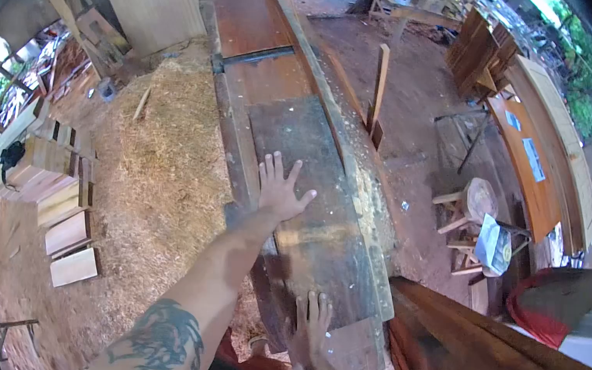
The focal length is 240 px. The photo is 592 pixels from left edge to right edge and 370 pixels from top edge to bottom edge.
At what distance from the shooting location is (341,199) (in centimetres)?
63.6

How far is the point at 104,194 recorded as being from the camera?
1.390 metres

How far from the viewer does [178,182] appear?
1.248 metres

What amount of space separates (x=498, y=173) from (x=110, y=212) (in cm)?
404.6

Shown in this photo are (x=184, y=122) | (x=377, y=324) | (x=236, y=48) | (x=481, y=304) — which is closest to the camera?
(x=377, y=324)

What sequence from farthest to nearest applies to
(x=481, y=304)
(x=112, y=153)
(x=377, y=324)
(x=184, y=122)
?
(x=481, y=304)
(x=112, y=153)
(x=184, y=122)
(x=377, y=324)

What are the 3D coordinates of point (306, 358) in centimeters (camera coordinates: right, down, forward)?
(3.3, 40.8, 45.9)

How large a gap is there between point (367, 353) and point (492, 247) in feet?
5.117

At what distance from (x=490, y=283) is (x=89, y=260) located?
3.476m

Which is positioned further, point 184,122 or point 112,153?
point 112,153

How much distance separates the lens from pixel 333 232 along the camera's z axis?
1.994 ft

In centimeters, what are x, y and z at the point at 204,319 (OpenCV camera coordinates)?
(-10.2, 14.9, 22.3)

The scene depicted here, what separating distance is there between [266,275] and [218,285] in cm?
36.4

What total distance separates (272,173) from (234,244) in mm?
282

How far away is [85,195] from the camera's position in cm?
122.5

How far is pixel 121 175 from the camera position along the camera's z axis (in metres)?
1.287

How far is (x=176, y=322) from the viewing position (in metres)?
0.197

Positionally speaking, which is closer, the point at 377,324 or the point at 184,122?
the point at 377,324

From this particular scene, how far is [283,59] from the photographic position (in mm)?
858

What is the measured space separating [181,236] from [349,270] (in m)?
1.106

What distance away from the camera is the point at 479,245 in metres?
1.411

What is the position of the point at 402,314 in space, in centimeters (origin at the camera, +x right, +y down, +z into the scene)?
(53.6, 61.1, 96.0)
